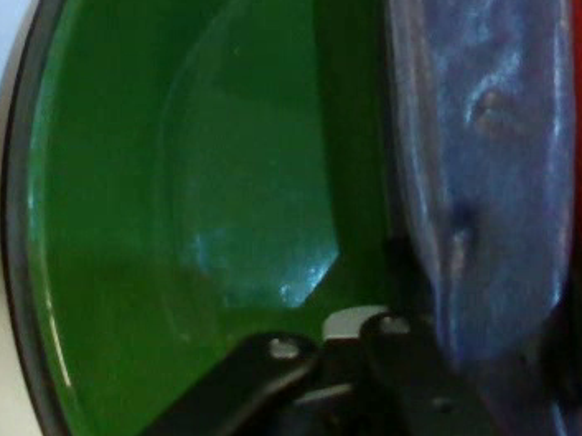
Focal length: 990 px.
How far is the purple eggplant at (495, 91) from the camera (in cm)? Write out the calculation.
Real size ≈ 3.2 cm
Opposite edges: (389, 96), (572, 88)
Size in pixels = √((572 - 389)² + (96 - 88)²) = 183 px
Depth = focal length · real size / size in pixels = 990 · 3.2 / 183 = 17.3 cm
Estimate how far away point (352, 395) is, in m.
0.13
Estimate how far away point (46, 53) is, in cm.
18.3
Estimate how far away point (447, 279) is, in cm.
16.6
